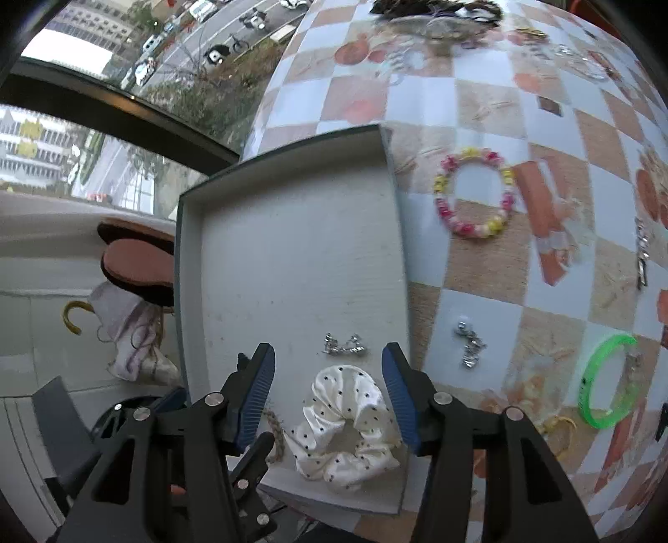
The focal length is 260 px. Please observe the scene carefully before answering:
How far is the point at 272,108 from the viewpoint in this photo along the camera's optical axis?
232mm

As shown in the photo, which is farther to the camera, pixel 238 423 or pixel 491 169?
pixel 491 169

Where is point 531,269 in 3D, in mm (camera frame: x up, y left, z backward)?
(11, -143, -138)

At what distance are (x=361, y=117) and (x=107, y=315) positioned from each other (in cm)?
61.9

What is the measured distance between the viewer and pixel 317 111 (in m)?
0.209

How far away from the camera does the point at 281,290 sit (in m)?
0.209

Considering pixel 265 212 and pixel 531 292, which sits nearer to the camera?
pixel 531 292

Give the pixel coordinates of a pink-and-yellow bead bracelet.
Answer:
(474, 192)

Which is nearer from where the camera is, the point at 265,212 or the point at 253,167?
the point at 253,167

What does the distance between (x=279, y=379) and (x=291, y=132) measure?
0.759 ft

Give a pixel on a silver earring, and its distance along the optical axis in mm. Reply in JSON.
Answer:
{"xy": [470, 345], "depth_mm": 155}

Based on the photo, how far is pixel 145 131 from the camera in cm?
40.4

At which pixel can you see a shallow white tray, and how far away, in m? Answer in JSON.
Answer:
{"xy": [292, 234], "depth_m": 0.208}

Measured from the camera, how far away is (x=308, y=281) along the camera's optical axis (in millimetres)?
200

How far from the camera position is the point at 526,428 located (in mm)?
53

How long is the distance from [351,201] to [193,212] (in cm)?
17.2

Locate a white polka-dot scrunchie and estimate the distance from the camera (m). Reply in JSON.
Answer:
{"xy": [347, 422], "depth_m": 0.166}

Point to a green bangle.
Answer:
(610, 382)

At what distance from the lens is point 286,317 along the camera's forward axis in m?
0.207

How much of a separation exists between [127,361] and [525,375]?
2.048 ft

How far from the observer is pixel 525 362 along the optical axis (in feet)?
0.447

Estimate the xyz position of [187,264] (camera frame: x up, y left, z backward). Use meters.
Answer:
(0.021, 0.143, -0.236)
